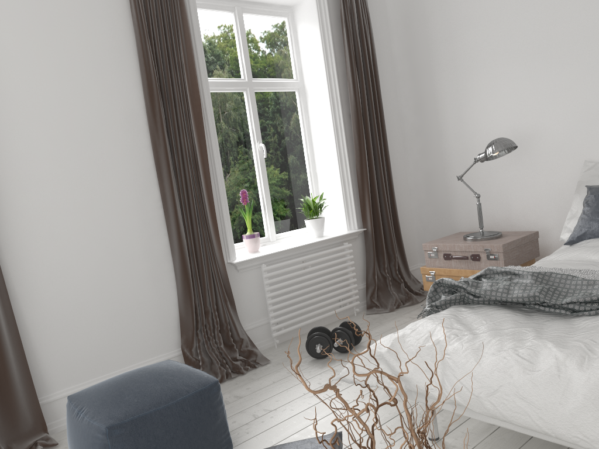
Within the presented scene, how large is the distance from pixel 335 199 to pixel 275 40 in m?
1.41

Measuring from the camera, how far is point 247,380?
318cm

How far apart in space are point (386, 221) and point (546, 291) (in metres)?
2.36

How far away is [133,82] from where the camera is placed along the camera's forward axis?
10.4ft

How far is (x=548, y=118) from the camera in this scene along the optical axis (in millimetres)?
3753

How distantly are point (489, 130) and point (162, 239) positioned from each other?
8.71ft

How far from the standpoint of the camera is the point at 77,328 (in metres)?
2.93

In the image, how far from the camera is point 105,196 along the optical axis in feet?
9.98

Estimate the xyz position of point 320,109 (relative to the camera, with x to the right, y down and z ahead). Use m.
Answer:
(0.18, -0.96, 4.34)

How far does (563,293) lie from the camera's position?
82.0 inches

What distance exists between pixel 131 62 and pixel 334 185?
1.91 meters

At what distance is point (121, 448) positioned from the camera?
77.6 inches

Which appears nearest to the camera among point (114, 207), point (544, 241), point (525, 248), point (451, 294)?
point (451, 294)

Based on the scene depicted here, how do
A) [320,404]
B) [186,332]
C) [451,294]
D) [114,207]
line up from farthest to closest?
1. [186,332]
2. [114,207]
3. [320,404]
4. [451,294]

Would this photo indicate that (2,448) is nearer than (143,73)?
Yes

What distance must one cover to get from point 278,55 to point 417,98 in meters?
1.28

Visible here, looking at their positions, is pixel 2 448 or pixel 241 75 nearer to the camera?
pixel 2 448

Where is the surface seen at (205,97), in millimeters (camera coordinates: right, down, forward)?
(-630, -848, 3457)

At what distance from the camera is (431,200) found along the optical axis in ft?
15.3

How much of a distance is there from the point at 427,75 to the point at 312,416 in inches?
122

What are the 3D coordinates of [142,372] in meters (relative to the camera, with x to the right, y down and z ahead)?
(-0.71, 0.66, 2.34)

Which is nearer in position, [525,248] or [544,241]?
[525,248]

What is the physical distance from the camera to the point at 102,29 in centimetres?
305
